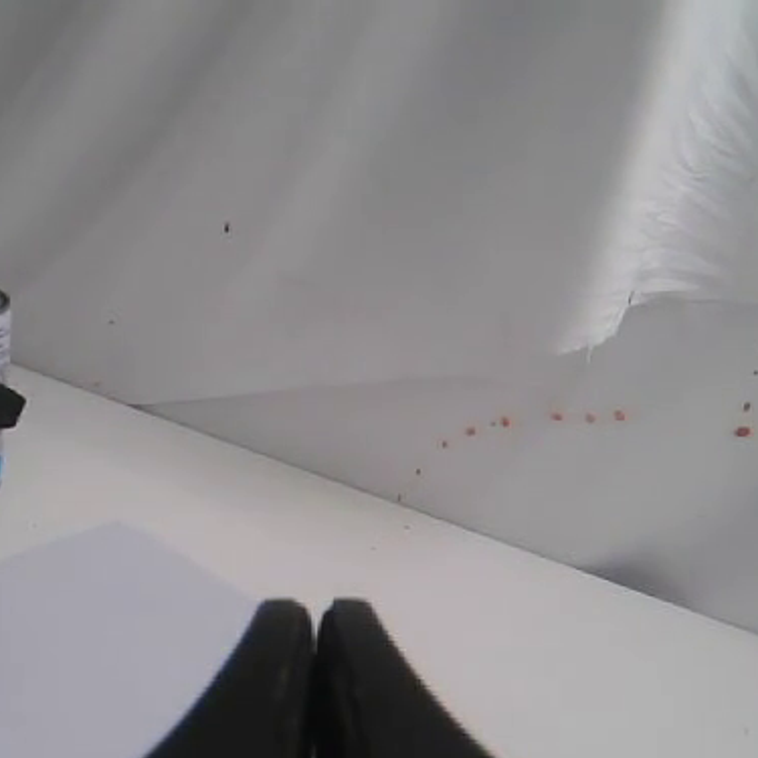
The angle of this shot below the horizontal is 18 degrees.
